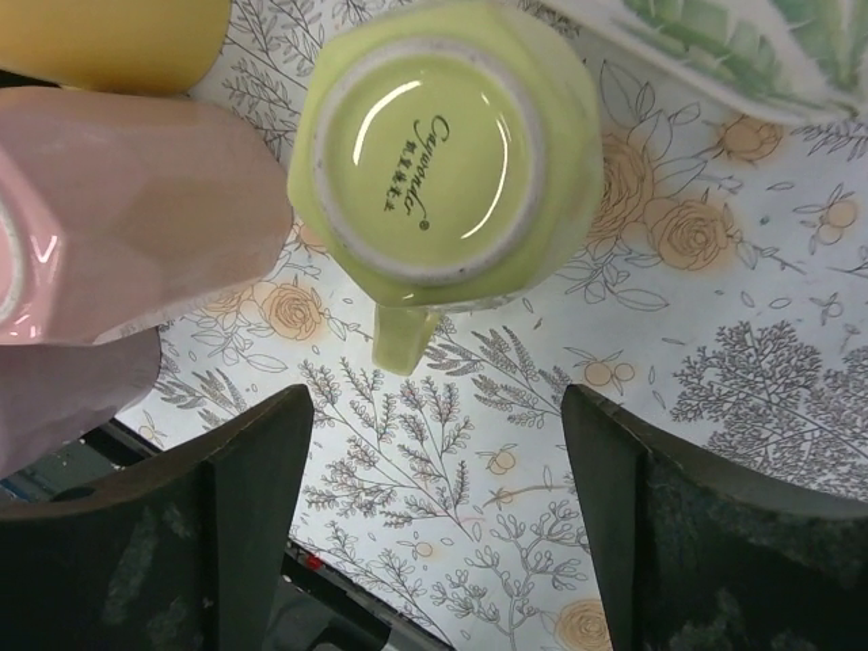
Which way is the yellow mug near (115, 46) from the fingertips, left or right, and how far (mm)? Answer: Approximately 104 millimeters to the left.
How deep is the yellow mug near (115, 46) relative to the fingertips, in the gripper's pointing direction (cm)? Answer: Around 10.1 centimeters to go.
